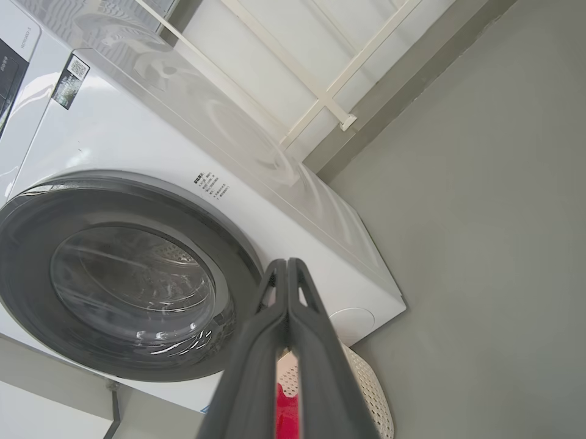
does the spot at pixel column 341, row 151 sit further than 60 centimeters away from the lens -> Yep.
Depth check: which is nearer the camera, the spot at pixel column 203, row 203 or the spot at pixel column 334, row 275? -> spot at pixel column 203, row 203
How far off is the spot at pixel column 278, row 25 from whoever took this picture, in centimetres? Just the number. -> 108.0
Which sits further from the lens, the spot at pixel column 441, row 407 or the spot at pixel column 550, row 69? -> spot at pixel column 550, row 69
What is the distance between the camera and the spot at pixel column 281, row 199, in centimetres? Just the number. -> 47.9
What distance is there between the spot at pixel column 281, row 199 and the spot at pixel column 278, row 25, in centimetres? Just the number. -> 90.9
